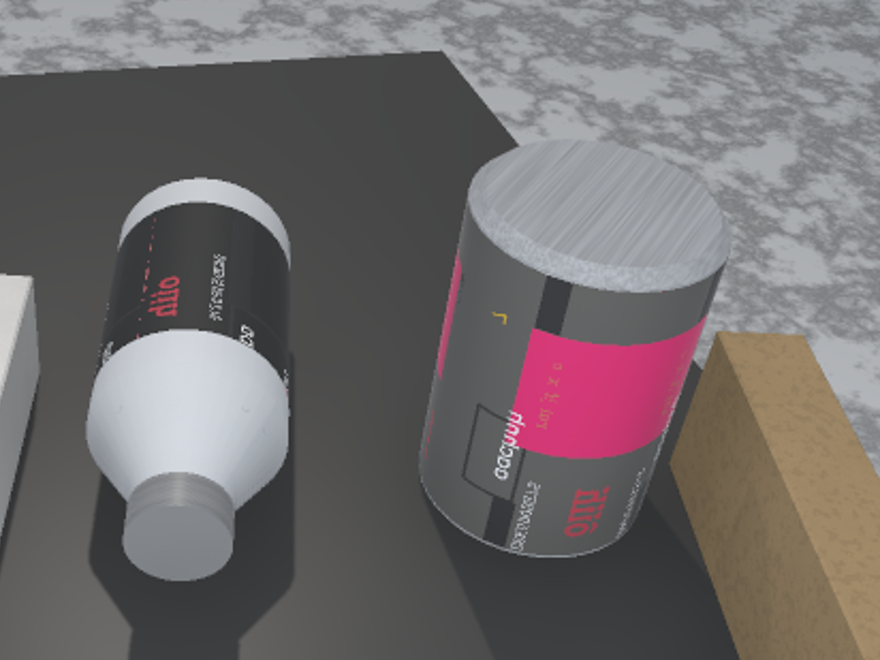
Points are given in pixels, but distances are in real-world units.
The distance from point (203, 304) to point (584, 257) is 117 mm.
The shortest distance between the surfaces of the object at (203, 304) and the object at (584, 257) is 45 mm.
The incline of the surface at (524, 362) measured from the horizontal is 90°.
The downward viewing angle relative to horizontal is 36°.
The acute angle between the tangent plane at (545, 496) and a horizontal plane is 90°.
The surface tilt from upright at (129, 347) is 52°.
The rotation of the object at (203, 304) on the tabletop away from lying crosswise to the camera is 85°.
